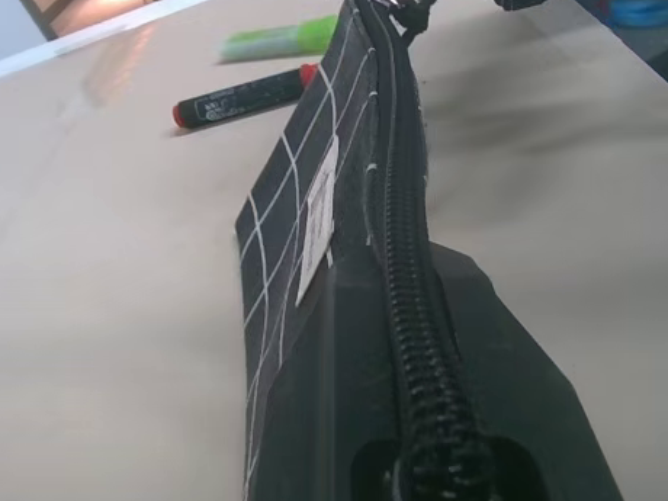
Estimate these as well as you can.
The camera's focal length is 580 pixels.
What's the distance from my viewpoint to the spot at pixel x=211, y=328, in cm? Digits only.
Answer:
24.0
which is nearer, the spot at pixel x=286, y=80 or the spot at pixel x=188, y=439
Answer:
spot at pixel x=188, y=439
Estimate the distance from the camera to the spot at pixel x=199, y=156. I need it in cm. Digits only.
Answer:
36.2
the depth at the spot at pixel x=272, y=163, in cm? Digits only.
Answer:
24.1
the spot at pixel x=453, y=317 or the spot at pixel x=225, y=119 nearer to camera
Answer:
spot at pixel x=453, y=317
Could you tell me how far apart the spot at pixel x=453, y=317 and the spot at pixel x=286, y=80 really are, in cm? Digits only.
Answer:
32.1
